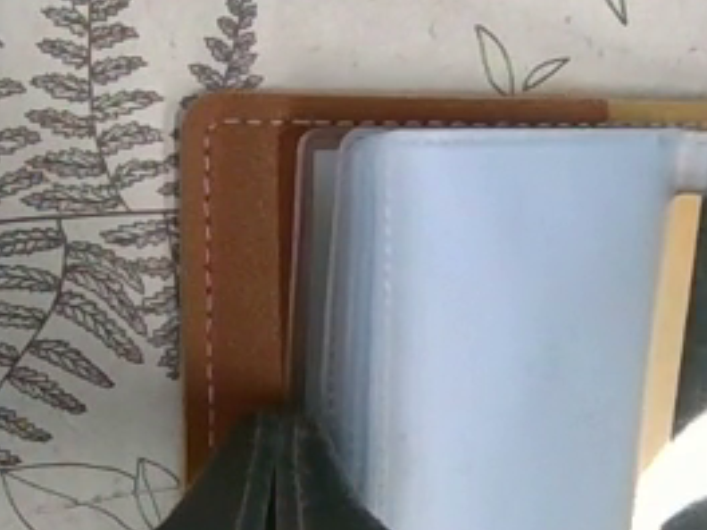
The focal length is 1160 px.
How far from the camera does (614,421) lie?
5.98 inches

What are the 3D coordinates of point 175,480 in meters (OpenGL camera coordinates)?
(-0.024, -0.028, -0.150)

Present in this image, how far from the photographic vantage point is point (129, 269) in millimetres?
145

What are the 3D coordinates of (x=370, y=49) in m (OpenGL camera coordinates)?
(0.002, 0.028, -0.152)

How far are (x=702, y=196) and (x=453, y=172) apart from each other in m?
0.037

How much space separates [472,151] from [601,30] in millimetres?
39

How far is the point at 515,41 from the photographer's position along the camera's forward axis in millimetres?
159

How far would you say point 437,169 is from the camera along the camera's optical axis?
0.134m

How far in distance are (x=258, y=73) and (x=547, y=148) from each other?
0.038 meters

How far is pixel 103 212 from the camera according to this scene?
0.143 meters

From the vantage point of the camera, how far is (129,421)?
0.147 metres

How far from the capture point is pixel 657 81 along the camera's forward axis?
6.58 inches

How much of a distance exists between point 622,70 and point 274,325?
0.062 m

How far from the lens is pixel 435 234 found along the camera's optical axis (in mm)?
135

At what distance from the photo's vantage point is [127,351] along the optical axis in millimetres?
146

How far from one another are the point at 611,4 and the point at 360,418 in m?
0.069

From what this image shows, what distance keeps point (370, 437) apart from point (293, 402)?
0.049 feet

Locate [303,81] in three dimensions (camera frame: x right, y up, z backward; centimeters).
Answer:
(-0.7, 2.4, -14.9)
